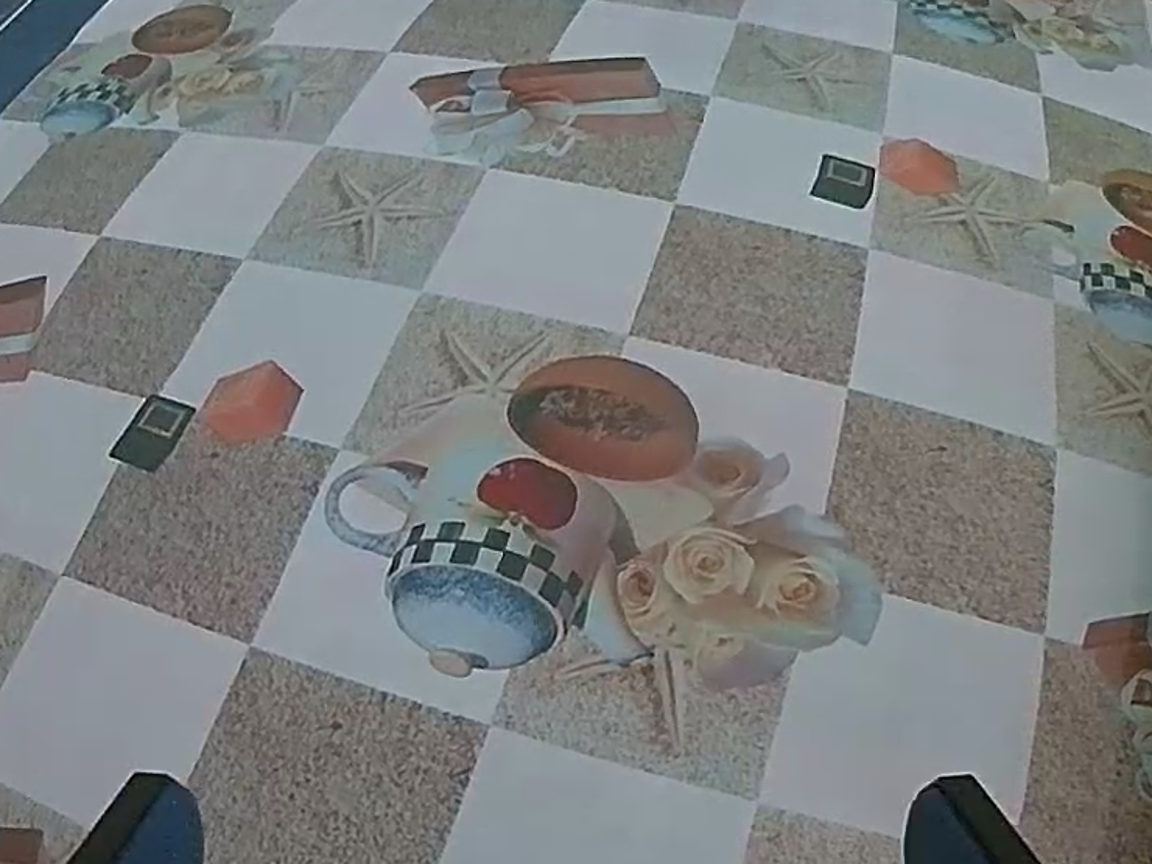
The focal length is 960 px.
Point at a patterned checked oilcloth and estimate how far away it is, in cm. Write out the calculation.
Location: (494, 547)
Opposite edges: (405, 538), (585, 589)
Apparent size = sqrt((585 - 405)^2 + (589 - 538)^2) = 187 px
Actual size: about 4.9 cm
Depth = focal length * actual size / apparent size = 960 * 4.9 / 187 = 25.2 cm
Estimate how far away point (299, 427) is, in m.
0.271
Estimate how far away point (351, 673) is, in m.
0.235
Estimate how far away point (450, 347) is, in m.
0.282
